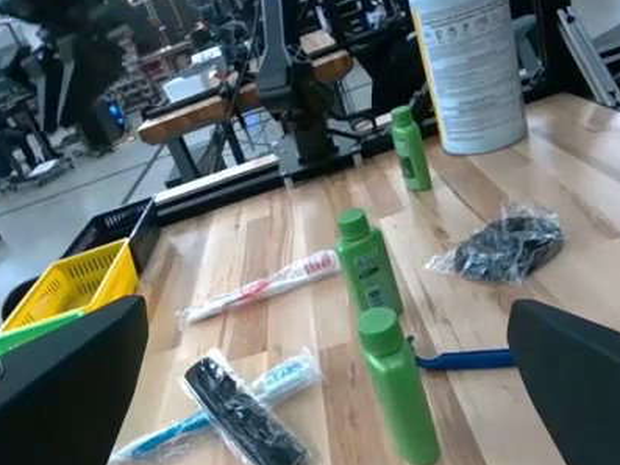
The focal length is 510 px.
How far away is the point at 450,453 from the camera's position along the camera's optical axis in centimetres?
29.5

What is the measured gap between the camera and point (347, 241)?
391mm

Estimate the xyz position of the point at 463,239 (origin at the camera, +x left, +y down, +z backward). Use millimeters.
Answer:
(-147, 7, -494)

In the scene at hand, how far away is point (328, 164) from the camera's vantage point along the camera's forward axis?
0.761 m

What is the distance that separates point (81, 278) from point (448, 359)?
48.7 centimetres

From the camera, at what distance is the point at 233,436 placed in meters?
0.341

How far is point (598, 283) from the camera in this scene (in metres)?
0.383

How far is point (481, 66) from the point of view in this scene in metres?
0.606

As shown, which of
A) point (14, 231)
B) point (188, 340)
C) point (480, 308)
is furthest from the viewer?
point (14, 231)

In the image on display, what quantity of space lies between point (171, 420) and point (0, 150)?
5.198m

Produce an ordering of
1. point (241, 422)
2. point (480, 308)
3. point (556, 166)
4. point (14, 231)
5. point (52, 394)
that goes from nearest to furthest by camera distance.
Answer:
point (52, 394) → point (241, 422) → point (480, 308) → point (556, 166) → point (14, 231)

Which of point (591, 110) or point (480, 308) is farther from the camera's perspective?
point (591, 110)

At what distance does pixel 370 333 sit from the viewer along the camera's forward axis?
261 mm

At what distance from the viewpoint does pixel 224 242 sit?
2.199 feet

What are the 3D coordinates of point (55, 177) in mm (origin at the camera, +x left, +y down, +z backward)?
(2662, -578, -5165)

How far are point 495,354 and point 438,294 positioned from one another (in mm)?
97

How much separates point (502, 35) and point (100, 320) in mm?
623

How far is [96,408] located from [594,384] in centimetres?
8.2

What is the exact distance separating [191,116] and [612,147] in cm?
143.0

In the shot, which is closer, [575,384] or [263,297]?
[575,384]

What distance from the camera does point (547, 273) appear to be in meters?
0.411

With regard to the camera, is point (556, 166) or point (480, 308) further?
point (556, 166)

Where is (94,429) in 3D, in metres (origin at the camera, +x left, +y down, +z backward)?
(0.036, 0.033, -0.082)
